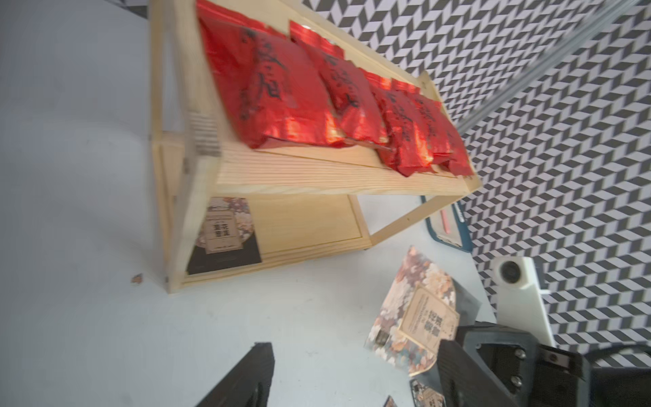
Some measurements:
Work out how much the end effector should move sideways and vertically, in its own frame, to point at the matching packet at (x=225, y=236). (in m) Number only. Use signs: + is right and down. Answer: [-0.151, 0.062]
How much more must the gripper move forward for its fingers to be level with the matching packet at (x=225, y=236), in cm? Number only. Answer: 18.5
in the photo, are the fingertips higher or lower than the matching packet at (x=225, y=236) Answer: lower
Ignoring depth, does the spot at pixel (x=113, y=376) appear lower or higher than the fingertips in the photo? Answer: lower
